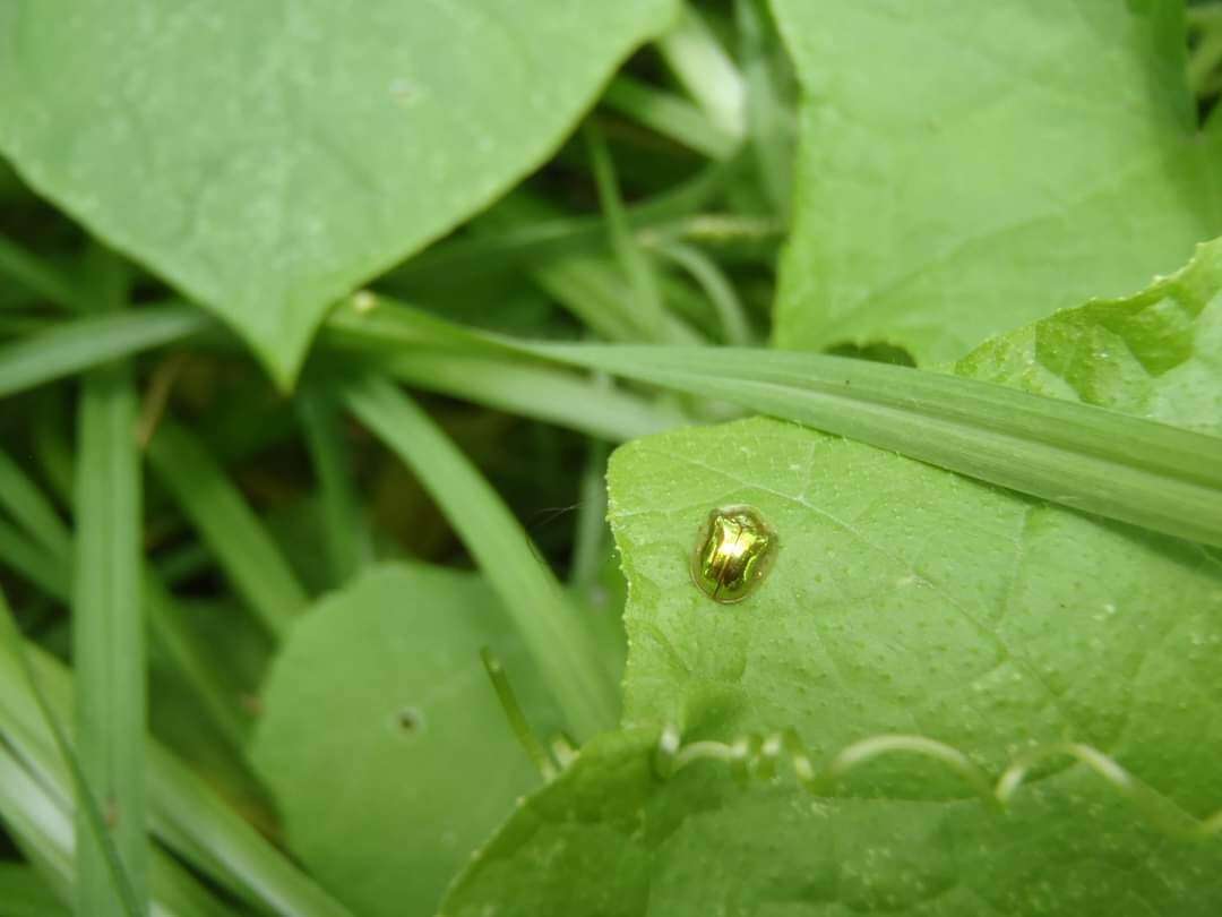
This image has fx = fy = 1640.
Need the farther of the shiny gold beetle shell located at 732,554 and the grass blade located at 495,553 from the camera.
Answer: the grass blade
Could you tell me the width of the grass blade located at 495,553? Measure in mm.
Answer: about 4 millimetres
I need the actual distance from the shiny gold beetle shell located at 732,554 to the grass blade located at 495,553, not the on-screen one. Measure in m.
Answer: about 0.03 metres
